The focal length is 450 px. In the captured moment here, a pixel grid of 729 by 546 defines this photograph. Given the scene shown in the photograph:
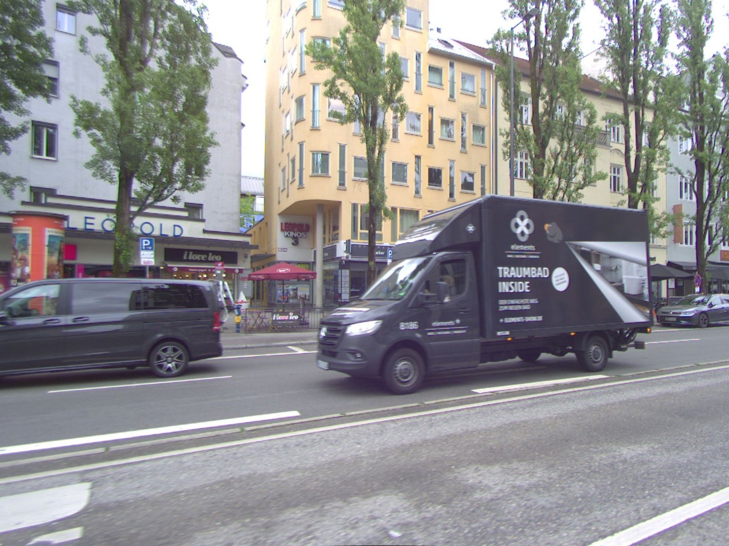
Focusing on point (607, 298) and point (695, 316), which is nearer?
point (607, 298)

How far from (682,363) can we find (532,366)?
273 cm

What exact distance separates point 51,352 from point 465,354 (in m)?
7.21

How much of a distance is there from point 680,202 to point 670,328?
85.5ft

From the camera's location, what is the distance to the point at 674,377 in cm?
696

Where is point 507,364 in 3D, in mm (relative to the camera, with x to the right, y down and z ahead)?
(2980, 1825, 9169)

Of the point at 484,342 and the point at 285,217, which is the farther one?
the point at 285,217

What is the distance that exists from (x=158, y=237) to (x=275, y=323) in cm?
945

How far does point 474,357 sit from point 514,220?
245cm

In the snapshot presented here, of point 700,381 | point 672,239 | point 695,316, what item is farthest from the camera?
point 672,239

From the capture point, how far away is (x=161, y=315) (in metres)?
8.77

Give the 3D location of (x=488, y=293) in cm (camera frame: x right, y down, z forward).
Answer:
(213, 33, 760)

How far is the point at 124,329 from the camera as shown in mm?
8516

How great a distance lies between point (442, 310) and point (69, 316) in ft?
21.7

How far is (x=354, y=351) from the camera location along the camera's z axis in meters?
7.63

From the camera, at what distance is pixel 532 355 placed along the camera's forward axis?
10.3 m

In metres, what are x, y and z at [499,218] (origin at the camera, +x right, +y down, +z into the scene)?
(2.37, -0.92, 7.78)

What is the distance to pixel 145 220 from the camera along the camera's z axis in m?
23.2

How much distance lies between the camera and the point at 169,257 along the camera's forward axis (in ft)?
82.0

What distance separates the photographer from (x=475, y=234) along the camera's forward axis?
7626 millimetres

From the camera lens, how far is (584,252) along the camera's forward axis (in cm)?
855

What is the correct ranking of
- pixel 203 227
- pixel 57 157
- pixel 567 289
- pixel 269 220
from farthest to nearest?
pixel 269 220 → pixel 203 227 → pixel 57 157 → pixel 567 289

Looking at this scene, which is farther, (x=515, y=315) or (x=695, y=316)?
(x=695, y=316)
